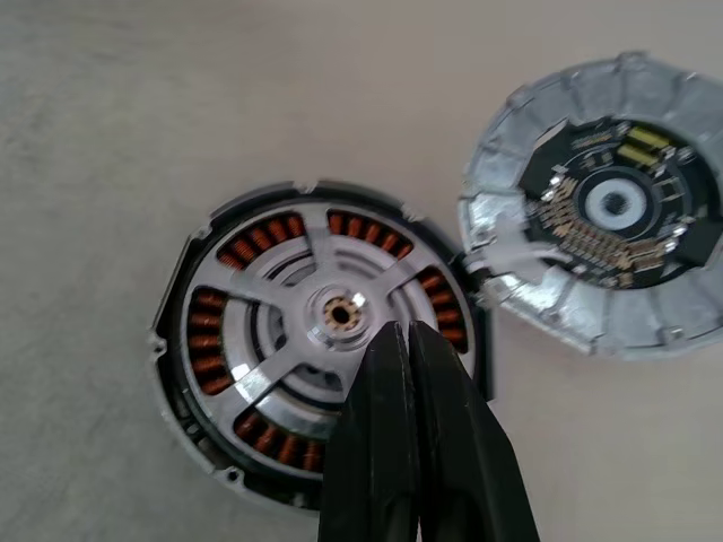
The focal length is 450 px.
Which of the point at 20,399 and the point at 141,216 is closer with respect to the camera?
the point at 20,399

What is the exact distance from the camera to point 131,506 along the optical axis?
0.10m

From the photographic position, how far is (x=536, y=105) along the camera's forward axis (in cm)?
13.4

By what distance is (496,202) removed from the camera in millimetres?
132

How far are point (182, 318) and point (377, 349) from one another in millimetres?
45

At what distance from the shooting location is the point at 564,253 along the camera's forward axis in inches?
5.01

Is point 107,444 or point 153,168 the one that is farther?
point 153,168

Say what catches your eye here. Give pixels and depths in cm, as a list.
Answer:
- silver spoked rotor [334, 328]: 10.0 cm
- grey lid [599, 209]: 12.9 cm

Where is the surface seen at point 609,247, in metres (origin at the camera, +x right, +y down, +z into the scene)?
(0.073, -0.007, 0.126)

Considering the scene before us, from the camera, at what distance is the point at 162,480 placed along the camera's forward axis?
0.358 ft

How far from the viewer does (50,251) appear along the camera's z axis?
0.435 feet

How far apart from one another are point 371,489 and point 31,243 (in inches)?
5.10

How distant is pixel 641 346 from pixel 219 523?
116mm

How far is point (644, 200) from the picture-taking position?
126 mm

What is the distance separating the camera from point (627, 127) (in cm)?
12.9

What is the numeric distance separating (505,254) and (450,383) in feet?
0.21

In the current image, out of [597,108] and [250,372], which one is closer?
[250,372]

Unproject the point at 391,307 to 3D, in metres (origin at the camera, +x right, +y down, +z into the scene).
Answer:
(0.009, 0.009, 0.107)
